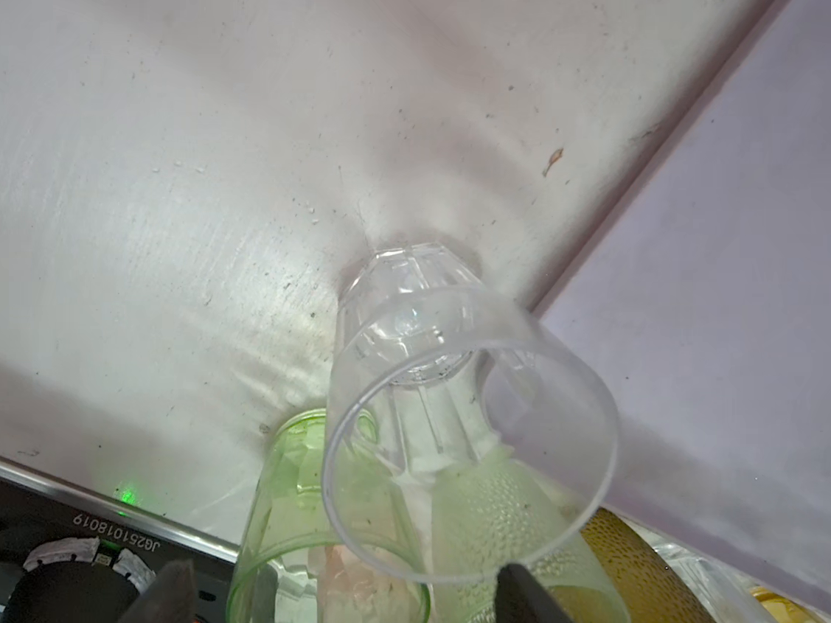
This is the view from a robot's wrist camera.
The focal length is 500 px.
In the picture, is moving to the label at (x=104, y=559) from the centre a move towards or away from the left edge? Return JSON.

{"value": "towards"}

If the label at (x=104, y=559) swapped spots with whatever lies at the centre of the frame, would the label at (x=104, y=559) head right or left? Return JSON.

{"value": "right"}

